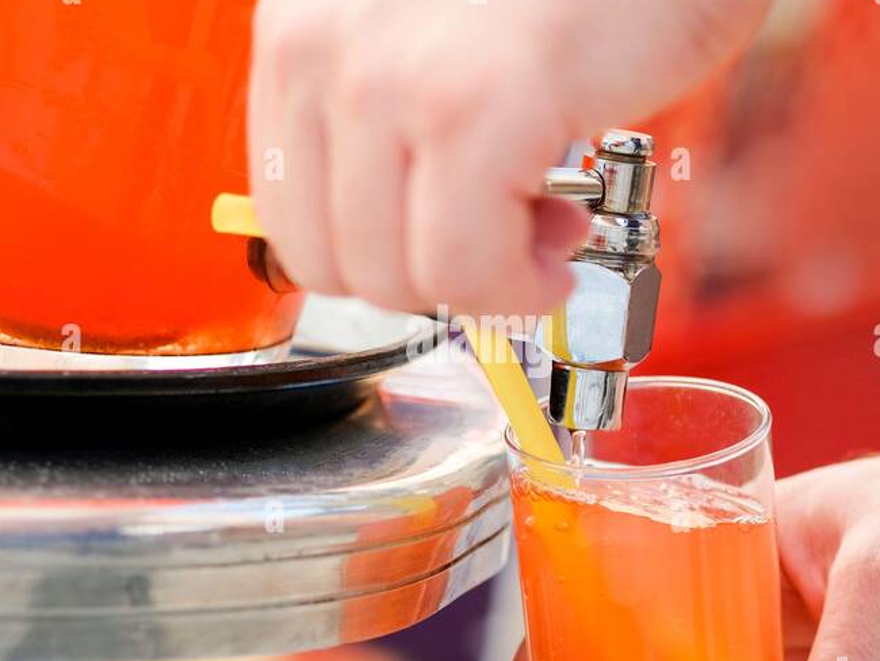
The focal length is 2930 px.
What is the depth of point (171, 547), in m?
0.55
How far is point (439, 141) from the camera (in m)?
0.53
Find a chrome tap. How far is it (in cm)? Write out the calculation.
Location: (605, 285)
Edge pixels: (586, 428), (624, 130)
Span in pixels = √((624 − 586)² + (428 − 130)²) = 300 px
Actual span ≈ 6.2 cm
Distance = focal length × actual span / span in pixels = 2930 × 6.2 / 300 = 60.6 cm
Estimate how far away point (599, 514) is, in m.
0.68
